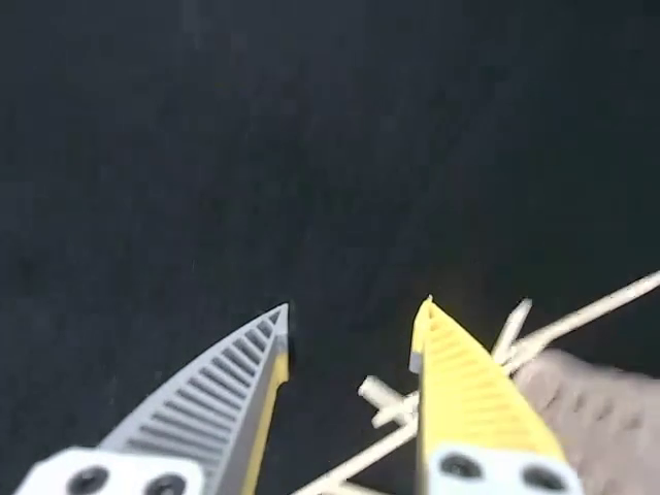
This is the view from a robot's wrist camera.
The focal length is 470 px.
I need to know which is nearer the camera, the spot at pixel (605, 20) or the spot at pixel (310, 142). Reply in plain English. Answer: The spot at pixel (310, 142) sits closer.
I need to know which is nearer the camera, the spot at pixel (104, 423) or the spot at pixel (622, 257). Reply in plain English. Answer: The spot at pixel (104, 423) sits closer.
I need to know which is nearer the camera, the spot at pixel (294, 88) or the spot at pixel (335, 469). Reply in plain English. Answer: The spot at pixel (335, 469) sits closer.
Estimate depth: the spot at pixel (320, 32). Reply in plain English. Answer: 290mm or so.
Q: distance between the spot at pixel (310, 142) and the spot at pixel (294, 88)? Reply in plain English. Answer: 36mm
